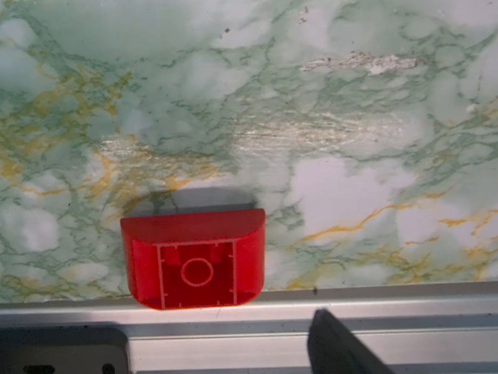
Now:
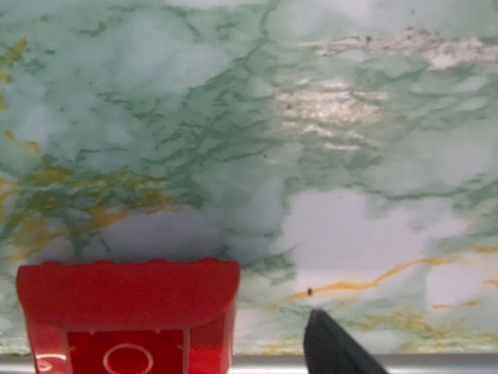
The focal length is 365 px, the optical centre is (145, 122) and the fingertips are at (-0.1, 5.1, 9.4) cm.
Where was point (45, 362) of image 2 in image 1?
[141, 277]
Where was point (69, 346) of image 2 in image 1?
[160, 259]
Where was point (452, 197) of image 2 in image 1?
[401, 158]
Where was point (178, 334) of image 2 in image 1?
[229, 246]
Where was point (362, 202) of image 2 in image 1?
[341, 164]
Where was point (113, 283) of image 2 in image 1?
[184, 223]
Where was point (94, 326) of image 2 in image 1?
[175, 242]
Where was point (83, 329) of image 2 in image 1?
[169, 245]
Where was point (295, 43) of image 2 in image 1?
[286, 64]
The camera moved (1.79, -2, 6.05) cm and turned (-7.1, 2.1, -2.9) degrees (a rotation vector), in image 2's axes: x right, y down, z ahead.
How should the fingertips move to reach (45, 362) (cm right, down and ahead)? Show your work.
Match in image 1: (141, 277)
Lens distortion: small
Without the rotation = (141, 277) rotated by (7.1, -2.1, 2.9) degrees = (122, 226)
Disparity in y = 226 - 362 = -136 px
Pixels from centre = 226 - 122 = 104 px
Depth = (focal length * move down - pixels from centre * move ahead) / disparity = (365 * (-2) - 104 * 6.05) / (-136) = (-730 - 629.2) / (-136) = -1359.2 / (-136) = 10.0 cm
Right of the camera ~ -2.8 cm
Down from the camera ~ 6.2 cm
Offset = (right, down, depth) - fingertips = (-2.8, 6.2, 10.0) - (-0.1, 5.1, 9.4) = (-2.7, 1.1, 0.6) cm
If I closed now, would that point be between the fingertips? maybe
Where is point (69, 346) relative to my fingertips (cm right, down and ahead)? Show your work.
Match in image 1: (160, 259)
Lens distortion: small
Without the rotation = (160, 259) rotated by (7.1, -2.1, 2.9) degrees = (141, 210)
Disparity in y = 210 - 346 = -136 px
Pixels from centre = 210 - 122 = 88 px
Depth = (focal length * move down - pixels from centre * move ahead) / disparity = (365 * (-2) - 88 * 6.05) / (-136) = (-730 - 532.4) / (-136) = -1262.4 / (-136) = 9.3 cm
Right of the camera ~ -2.0 cm
Down from the camera ~ 5.4 cm
Offset = (right, down, depth) - fingertips = (-2.0, 5.4, 9.3) - (-0.1, 5.1, 9.4) = (-1.9, 0.3, -0.1) cm
If I closed now, would that point be between the fingertips? yes
